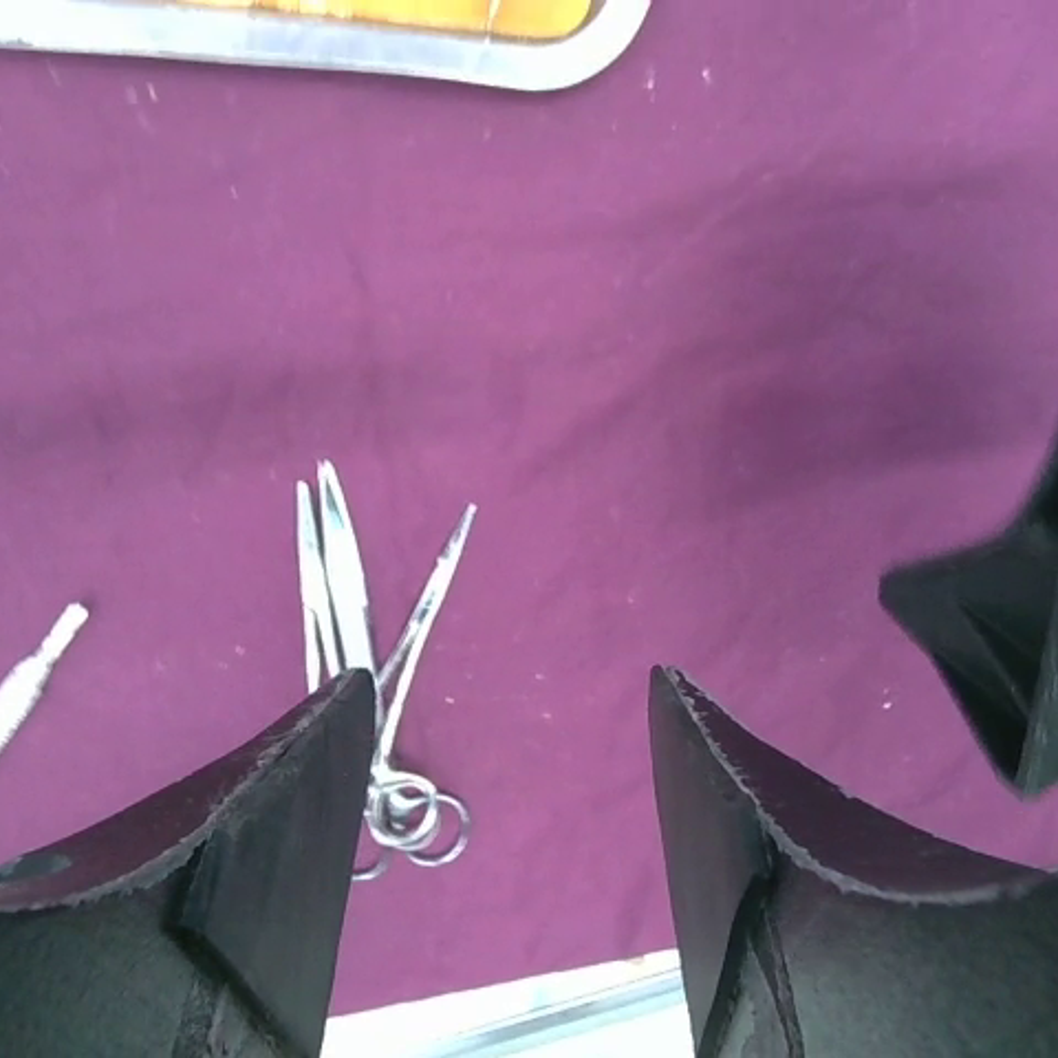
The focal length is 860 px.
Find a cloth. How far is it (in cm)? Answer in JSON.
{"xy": [746, 314], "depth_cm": 29.7}
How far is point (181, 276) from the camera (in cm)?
25.9
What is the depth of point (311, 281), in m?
0.267
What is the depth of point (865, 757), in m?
0.358
